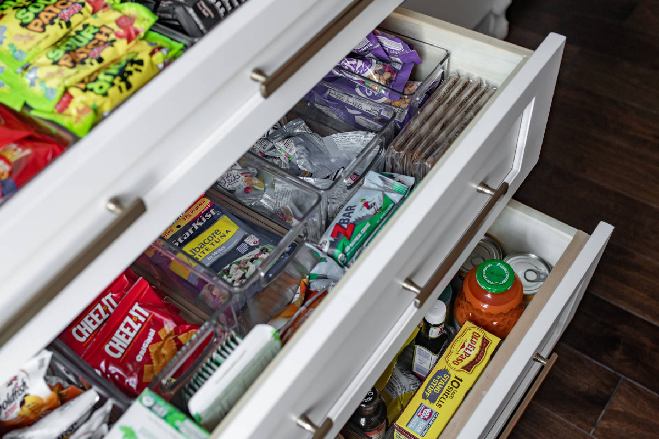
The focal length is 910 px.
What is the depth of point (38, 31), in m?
0.886
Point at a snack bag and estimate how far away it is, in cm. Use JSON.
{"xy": [112, 83], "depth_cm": 85.8}
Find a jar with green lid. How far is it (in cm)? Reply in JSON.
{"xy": [490, 298], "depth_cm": 125.1}
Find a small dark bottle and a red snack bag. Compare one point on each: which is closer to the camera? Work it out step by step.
Small dark bottle: at (431, 340), depth ≈ 129.8 cm
Red snack bag: at (138, 339), depth ≈ 109.1 cm
Depths: 109.1 < 129.8
Answer: red snack bag
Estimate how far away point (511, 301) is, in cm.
125.2
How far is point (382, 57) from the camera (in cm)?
131.3
